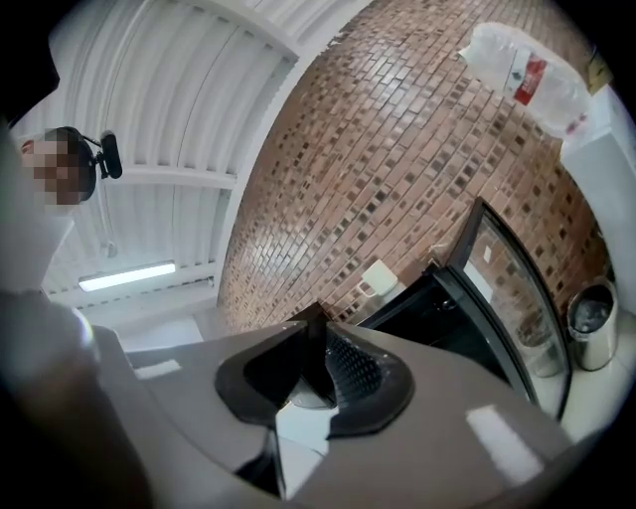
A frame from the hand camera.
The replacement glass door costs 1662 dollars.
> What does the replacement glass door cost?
1662 dollars
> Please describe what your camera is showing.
A room with a brick-patterned wall and a white ribbed ceiling, with a black-framed glass door standing open, a metal bin, a white plastic bag, and a person wearing a head-mounted device at the left.
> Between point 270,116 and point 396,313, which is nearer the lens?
point 396,313
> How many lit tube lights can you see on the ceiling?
There is one lit tube light on the ceiling.
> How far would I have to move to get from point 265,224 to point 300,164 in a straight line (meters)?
around 0.539 metres
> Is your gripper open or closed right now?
It is open.
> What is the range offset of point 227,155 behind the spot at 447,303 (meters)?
around 1.040 metres
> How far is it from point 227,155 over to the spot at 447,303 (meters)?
around 2.005 metres
